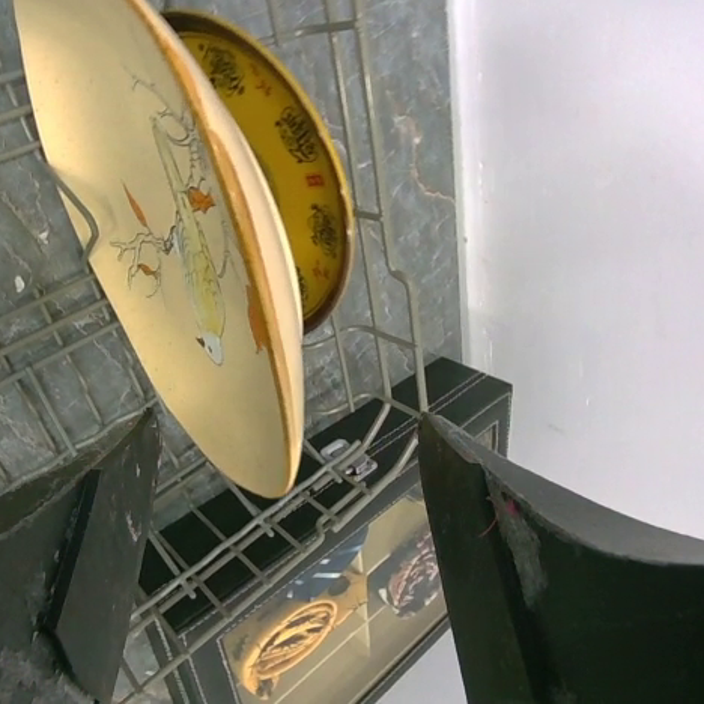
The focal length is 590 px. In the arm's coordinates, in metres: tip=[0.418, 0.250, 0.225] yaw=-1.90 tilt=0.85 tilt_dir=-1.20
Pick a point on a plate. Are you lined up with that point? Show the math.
Plate: at (276, 116)
Going straight down, the gripper lands at: (21, 277)
Offset right in the image ≈ 0.075 m
Offset up in the image ≈ 0.074 m
Image right, in the arm's axes = (cos(yaw), sin(yaw)) = (cos(-1.90), sin(-1.90)) = (-0.323, -0.946)
Image up, in the arm's axes = (-sin(yaw), cos(yaw)) = (0.946, -0.323)
Move = offset right × image right + offset up × image up = 0.075 × (-0.323, -0.946) + 0.074 × (0.946, -0.323) = (0.046, -0.095) m
New position = tip + move = (0.418, 0.250) + (0.046, -0.095) = (0.464, 0.155) m
Distance to move = √(0.046² + (-0.095)²) = 0.106 m
Lined up (within 0.02 m)? 0.106 ≥ 0.02, so no
